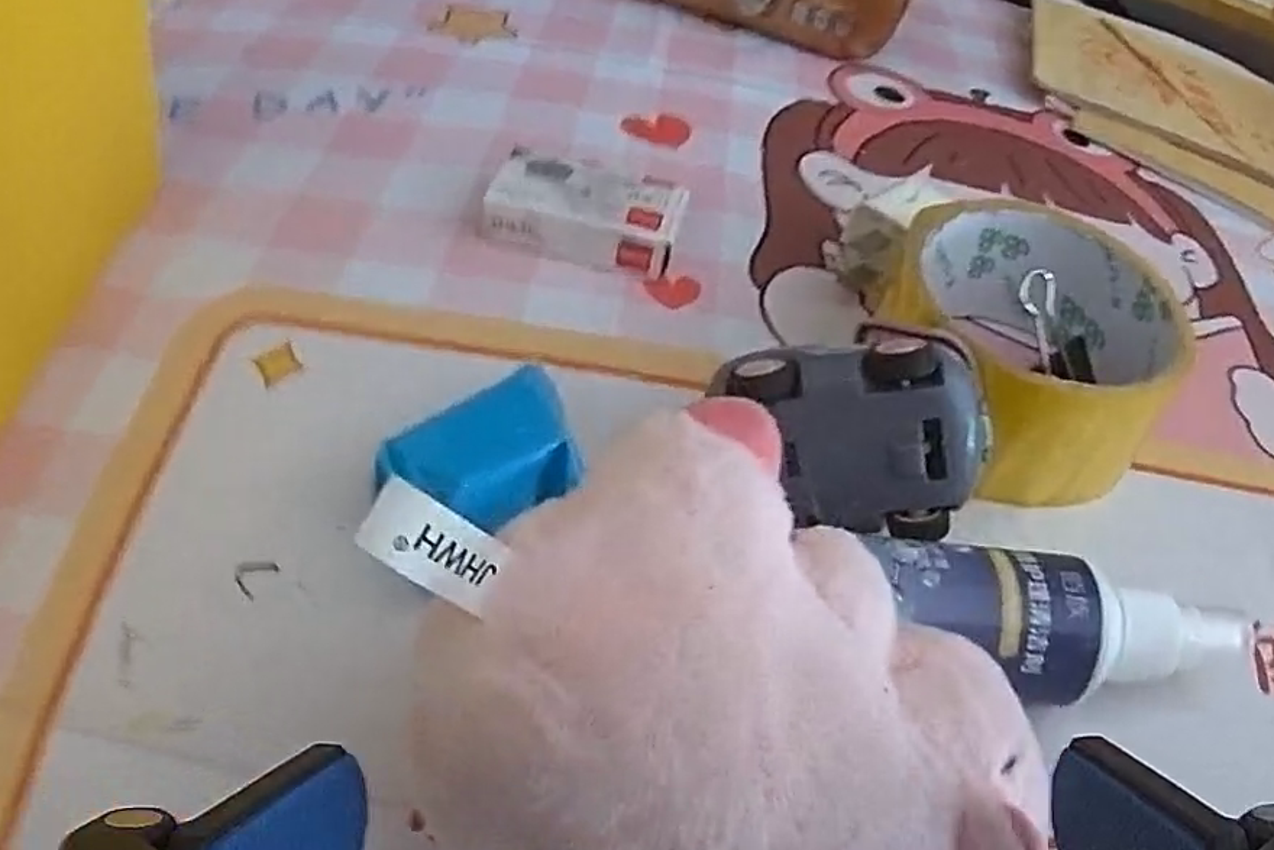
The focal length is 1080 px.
Query: If a zoomed-in crop is centered on the yellow tape roll and I want it on the blue block near (482, 455) instead, which way do I slide the crop, left or right?
A. left
B. right
Result: A.
Query: If the yellow tape roll gets towed away from the middle of the image, which side goes first, right or left?
A. left
B. right
Result: B.
Query: If this photo were flipped top-to-bottom, would the grey toy car appear to the right or left of the blue block near (482, 455)?
A. left
B. right
Result: B.
Query: With equal real widths, which would appear wider in the image: the dark spray bottle near (1018, 629) or the pink plush pig?
A. the pink plush pig
B. the dark spray bottle
Result: A.
Query: Suppose the lens is sharp at the distance of the pink plush pig. Is the grey toy car blurry from being in front of the focus or behind the focus?
A. behind the focus
B. in front of the focus
Result: A.
Query: If the frame stays fixed, which way must the picture move to put the dark spray bottle near (1018, 629) in the centre, right or left?
A. left
B. right
Result: A.
